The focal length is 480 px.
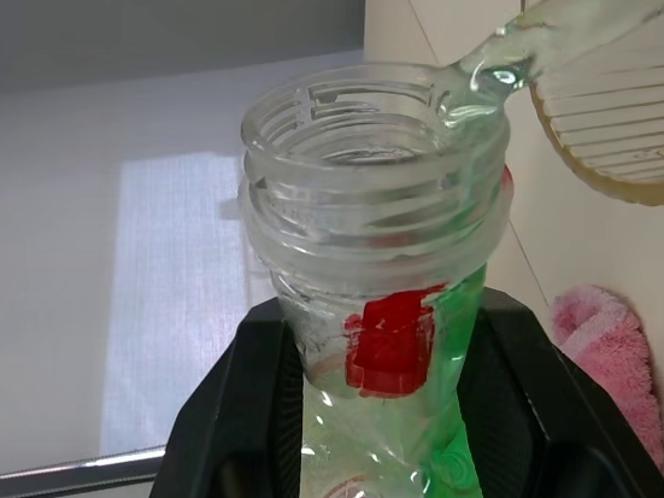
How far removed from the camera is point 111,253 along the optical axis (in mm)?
834

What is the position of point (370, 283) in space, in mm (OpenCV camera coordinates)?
(5, 4, 61)

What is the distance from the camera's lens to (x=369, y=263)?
6.0 cm

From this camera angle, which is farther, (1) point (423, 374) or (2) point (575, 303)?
(2) point (575, 303)

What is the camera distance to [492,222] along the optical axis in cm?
6.6

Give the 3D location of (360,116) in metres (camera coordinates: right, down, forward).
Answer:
(0.004, -0.020, 0.074)

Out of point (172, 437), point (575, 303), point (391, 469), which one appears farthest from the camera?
point (575, 303)

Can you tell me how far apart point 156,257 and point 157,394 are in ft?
0.777

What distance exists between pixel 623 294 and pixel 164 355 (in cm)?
72.0

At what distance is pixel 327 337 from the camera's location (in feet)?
0.224

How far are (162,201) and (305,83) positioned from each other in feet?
2.811

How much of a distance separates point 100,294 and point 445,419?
83.8 centimetres

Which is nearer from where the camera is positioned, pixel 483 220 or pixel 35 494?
pixel 483 220

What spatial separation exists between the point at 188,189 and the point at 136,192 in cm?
9.3

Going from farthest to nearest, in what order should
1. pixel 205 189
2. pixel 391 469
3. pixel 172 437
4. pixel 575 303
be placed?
pixel 205 189, pixel 575 303, pixel 391 469, pixel 172 437

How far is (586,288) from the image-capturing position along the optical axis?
242mm

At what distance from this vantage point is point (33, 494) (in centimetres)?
68.1

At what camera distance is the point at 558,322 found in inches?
10.04

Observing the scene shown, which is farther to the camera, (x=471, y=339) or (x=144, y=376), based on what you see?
(x=144, y=376)

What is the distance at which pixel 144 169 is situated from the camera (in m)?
0.887

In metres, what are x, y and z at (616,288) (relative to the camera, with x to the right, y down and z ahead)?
(0.135, 0.019, 0.225)

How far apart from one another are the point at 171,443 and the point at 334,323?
2.6 centimetres

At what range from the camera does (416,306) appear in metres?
0.063
